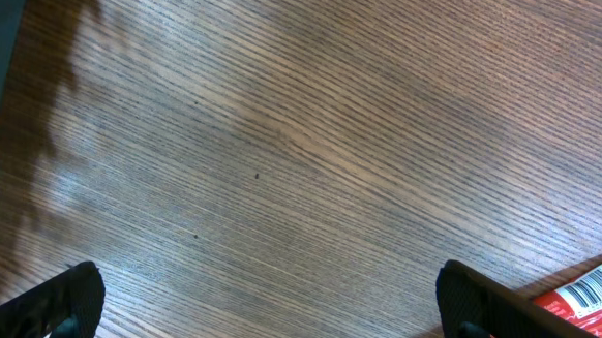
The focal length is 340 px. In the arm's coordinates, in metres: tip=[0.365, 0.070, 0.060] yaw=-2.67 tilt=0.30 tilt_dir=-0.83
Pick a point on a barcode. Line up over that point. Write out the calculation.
Barcode: at (582, 290)
Going straight down, the gripper lands at: (282, 204)
Gap right in the picture ≈ 0.142 m
Gap up in the picture ≈ -0.036 m
Picture right, in the arm's axes = (cos(yaw), sin(yaw)) = (cos(-2.67), sin(-2.67)) = (-0.891, -0.454)
Picture up, in the arm's axes = (-sin(yaw), cos(yaw)) = (0.454, -0.891)
Move = gap right * picture right + gap up * picture up = 0.142 * (-0.891, -0.454) + (-0.036) * (0.454, -0.891) = (-0.143, -0.032) m
New position = tip + move = (0.365, 0.070) + (-0.143, -0.032) = (0.222, 0.038) m
Distance to move = sqrt((-0.143)^2 + (-0.032)^2) = 0.147 m
Lined up already (within 0.02 m)? 0.147 >= 0.02, so no
